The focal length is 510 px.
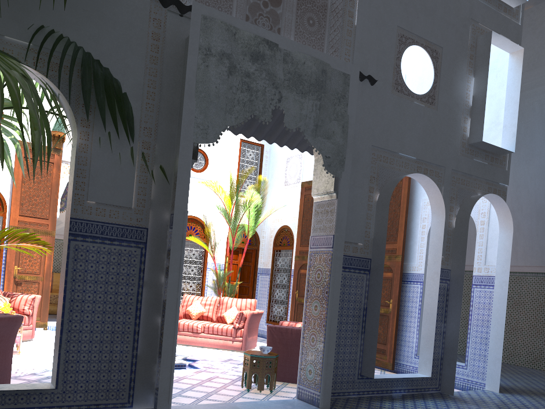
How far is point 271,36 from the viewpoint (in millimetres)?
3360

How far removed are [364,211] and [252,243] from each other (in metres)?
4.92

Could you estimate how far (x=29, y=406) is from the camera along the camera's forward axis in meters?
2.66

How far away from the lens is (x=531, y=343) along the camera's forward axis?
266 inches

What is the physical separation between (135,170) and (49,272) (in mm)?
4614

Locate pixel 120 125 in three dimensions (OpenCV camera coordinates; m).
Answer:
(-0.89, -0.45, 3.09)

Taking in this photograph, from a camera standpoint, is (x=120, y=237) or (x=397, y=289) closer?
(x=120, y=237)

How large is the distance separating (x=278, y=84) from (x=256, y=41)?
28 cm

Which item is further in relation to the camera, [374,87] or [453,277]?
[453,277]

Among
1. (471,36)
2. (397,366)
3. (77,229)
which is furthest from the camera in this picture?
(397,366)

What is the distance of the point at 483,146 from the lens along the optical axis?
4778 millimetres

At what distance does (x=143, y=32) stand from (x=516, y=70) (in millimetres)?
3565

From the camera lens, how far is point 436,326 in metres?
4.37

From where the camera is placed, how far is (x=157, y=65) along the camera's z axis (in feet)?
10.7

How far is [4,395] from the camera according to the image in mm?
2602

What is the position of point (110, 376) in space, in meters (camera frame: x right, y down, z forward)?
(-0.96, 1.01, 2.89)

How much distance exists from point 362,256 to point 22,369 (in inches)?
120

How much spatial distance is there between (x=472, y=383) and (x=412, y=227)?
1905mm

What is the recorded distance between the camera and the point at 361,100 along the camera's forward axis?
4084 mm

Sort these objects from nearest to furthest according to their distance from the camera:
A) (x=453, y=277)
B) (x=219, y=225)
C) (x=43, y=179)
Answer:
(x=453, y=277) < (x=43, y=179) < (x=219, y=225)

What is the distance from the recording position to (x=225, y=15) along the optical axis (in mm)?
3202

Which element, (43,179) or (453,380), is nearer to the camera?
(453,380)

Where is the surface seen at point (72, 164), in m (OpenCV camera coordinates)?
(-1.10, -0.21, 2.86)
